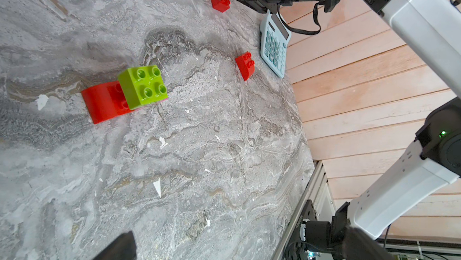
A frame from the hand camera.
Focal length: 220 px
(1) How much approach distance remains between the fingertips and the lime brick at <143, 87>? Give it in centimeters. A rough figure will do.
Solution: about 12 centimeters
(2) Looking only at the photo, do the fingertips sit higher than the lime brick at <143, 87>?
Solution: no
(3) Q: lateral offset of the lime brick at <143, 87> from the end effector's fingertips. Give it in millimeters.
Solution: left: 86 millimeters
